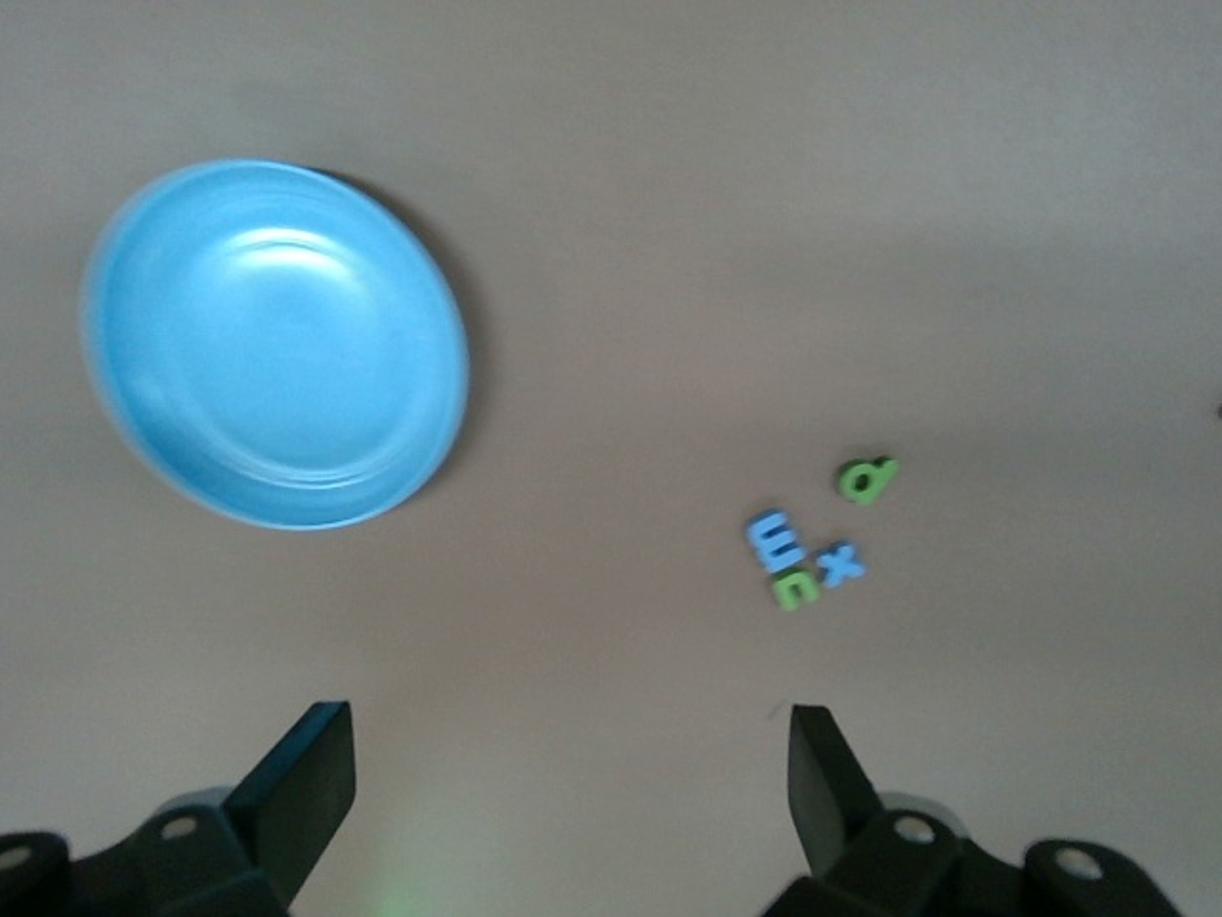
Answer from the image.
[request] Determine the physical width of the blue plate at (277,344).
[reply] Approximately 20.2 centimetres
